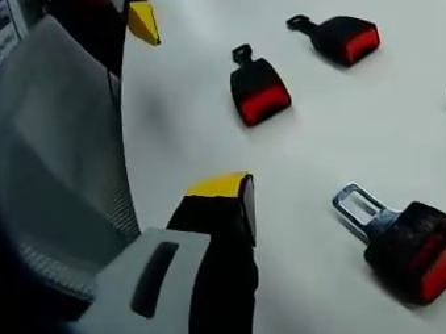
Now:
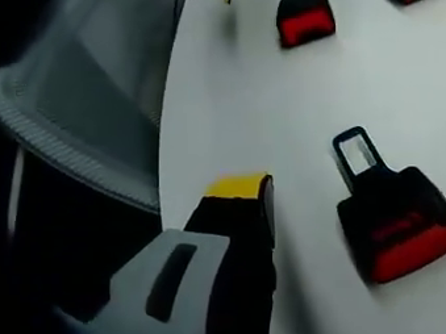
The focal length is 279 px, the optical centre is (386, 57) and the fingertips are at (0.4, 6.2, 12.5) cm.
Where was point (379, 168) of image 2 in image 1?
[384, 213]
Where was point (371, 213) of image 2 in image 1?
[397, 248]
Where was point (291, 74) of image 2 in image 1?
[263, 150]
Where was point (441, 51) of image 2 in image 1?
[395, 102]
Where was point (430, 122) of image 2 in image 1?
[410, 164]
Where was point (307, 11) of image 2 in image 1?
[261, 88]
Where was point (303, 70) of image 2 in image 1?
[274, 144]
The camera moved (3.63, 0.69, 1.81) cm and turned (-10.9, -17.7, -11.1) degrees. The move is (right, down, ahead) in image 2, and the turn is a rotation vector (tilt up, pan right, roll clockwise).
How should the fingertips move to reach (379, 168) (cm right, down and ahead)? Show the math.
Same point in image 1: (384, 213)
Lens distortion: large, but it mostly cancels out here
With the camera's turn undone = (384, 213) rotated by (10.9, 17.7, 11.1) degrees = (445, 158)
Shift in x = 445 − 379 = 66 px
Pixels from centre = 445 − 386 = 59 px
Depth = (focal length × move right − pixels from centre × move ahead) / shift = (279 × 3.63 − 59 × 1.81) / 66 = (1012.77 − 106.79) / 66 = 905.98 / 66 = 13.7 cm
Right of the camera ≈ -0.4 cm
Down from the camera ≈ 5.8 cm
Offset = (right, down, depth) − fingertips = (-0.4, 5.8, 13.7) − (0.4, 6.2, 12.5) = (-0.8, -0.4, 1.2) cm
Between the fingers? maybe
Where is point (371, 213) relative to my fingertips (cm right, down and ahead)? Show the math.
Same point in image 1: (397, 248)
Lens distortion: large, but it mostly cancels out here
With the camera's turn undone = (397, 248) rotated by (10.9, 17.7, 11.1) degrees = (450, 191)
Shift in x = 450 − 371 = 79 px
Pixels from centre = 450 − 386 = 64 px
Depth = (focal length × move right − pixels from centre × move ahead) / shift = (279 × 3.63 − 64 × 1.81) / 79 = (1012.77 − 115.84) / 79 = 896.93 / 79 = 11.4 cm
Right of the camera ≈ -0.7 cm
Down from the camera ≈ 7.2 cm
Offset = (right, down, depth) − fingertips = (-0.7, 7.2, 11.4) − (0.4, 6.2, 12.5) = (-1.1, 1.0, -1.1) cm
Between the fingers? yes
